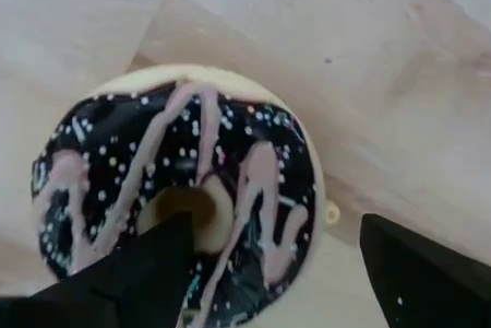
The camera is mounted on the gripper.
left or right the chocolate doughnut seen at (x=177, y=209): left
